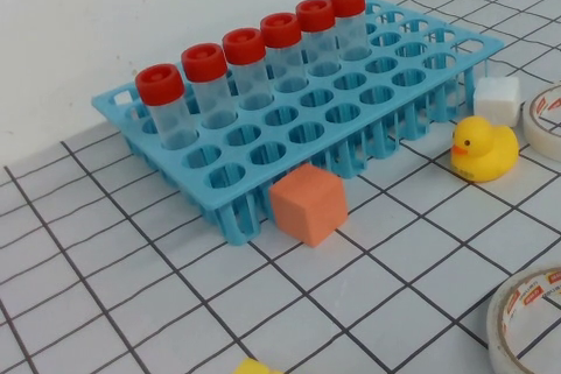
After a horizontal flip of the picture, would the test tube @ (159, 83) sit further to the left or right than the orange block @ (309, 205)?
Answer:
Right.
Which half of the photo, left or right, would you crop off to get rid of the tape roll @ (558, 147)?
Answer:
Right.
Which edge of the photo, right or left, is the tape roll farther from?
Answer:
Left.
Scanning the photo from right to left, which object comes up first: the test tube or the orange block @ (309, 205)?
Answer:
The orange block.
